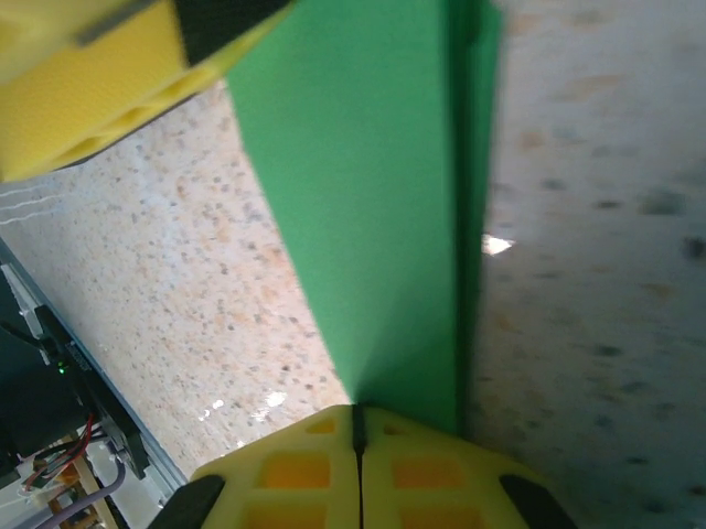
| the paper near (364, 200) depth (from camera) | 7.0 centimetres |
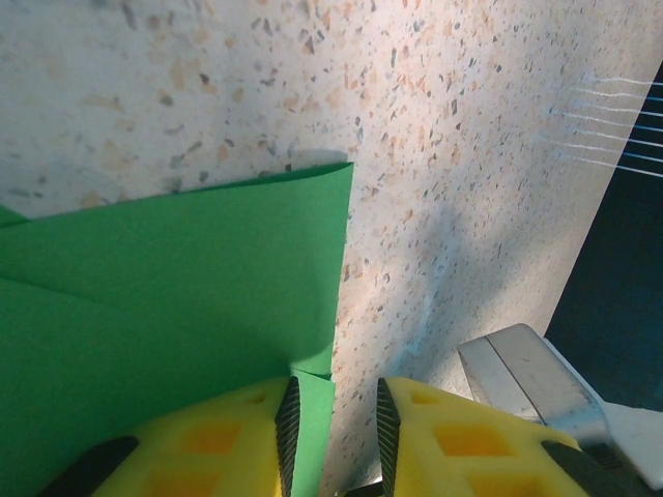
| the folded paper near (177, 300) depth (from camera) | 6.2 centimetres |
